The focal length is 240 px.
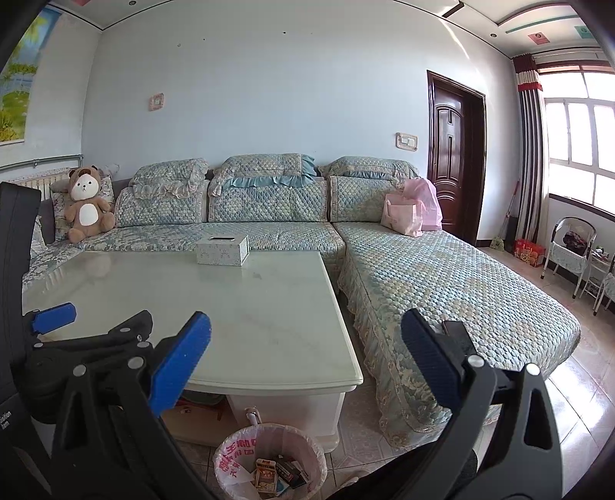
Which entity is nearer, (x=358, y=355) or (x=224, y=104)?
(x=358, y=355)

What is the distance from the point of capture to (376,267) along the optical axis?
3.284ft

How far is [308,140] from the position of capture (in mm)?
1974

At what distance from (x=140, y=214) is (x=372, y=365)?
1.983 meters

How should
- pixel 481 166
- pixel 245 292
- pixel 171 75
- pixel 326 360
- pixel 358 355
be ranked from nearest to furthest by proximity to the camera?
pixel 326 360 < pixel 245 292 < pixel 358 355 < pixel 171 75 < pixel 481 166

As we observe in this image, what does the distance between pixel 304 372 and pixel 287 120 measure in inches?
80.20

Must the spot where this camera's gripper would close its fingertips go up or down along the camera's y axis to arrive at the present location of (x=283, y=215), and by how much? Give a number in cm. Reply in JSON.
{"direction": "up", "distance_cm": 27.1}

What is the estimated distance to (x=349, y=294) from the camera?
1124mm

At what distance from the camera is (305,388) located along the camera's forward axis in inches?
14.80

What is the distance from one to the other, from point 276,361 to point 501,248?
3397mm

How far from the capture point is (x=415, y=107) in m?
1.976

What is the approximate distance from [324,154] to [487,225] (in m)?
2.340

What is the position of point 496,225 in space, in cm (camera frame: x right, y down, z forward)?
(258.1, -28.6, 247.8)

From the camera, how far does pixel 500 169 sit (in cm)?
223.4

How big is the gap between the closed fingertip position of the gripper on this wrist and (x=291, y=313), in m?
0.490

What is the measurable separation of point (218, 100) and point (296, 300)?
2.045 metres

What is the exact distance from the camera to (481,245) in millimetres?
2543

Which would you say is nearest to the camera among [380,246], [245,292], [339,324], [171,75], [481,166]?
[339,324]

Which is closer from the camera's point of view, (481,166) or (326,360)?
(326,360)

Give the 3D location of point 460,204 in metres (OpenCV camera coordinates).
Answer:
(1.981, -0.556, 2.579)

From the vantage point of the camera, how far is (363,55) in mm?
1767

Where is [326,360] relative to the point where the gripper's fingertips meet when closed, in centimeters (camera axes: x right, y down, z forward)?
(3.6, 19.3, 31.2)

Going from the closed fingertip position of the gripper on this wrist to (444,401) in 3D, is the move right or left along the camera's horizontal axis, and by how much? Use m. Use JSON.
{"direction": "right", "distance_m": 0.059}

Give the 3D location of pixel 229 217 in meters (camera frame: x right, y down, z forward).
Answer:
(-0.589, -0.218, 1.706)

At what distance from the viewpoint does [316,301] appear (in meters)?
0.658

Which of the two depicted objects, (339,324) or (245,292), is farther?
(245,292)

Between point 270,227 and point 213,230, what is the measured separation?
396 mm
